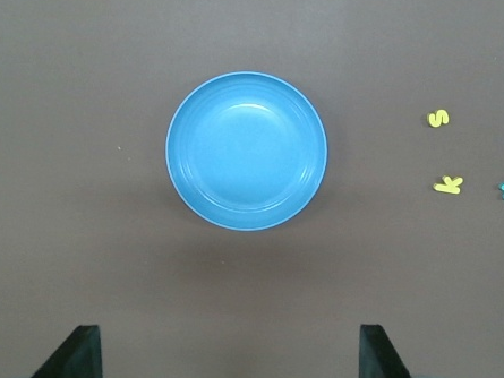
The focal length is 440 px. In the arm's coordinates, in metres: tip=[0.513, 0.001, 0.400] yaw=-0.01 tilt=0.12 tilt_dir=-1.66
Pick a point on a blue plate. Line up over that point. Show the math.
Blue plate: at (247, 138)
Where the gripper would land: (253, 152)
Offset right in the picture ~ -0.007 m
Offset up in the picture ~ 0.018 m
Picture right, in the arm's axes = (cos(yaw), sin(yaw)) = (cos(-0.01), sin(-0.01)) = (1.000, -0.010)
Picture up, in the arm's axes = (-sin(yaw), cos(yaw)) = (0.010, 1.000)
Move = offset right * picture right + offset up * picture up = -0.007 * (1.000, -0.010) + 0.018 * (0.010, 1.000) = (-0.007, 0.018) m
Target = tip + move = (0.513, 0.001) + (-0.007, 0.018) = (0.506, 0.019) m
Length of the move = sqrt((-0.007)**2 + 0.018**2) = 0.019 m
Lined up to begin with (within 0.02 m)? 0.019 < 0.02, so yes
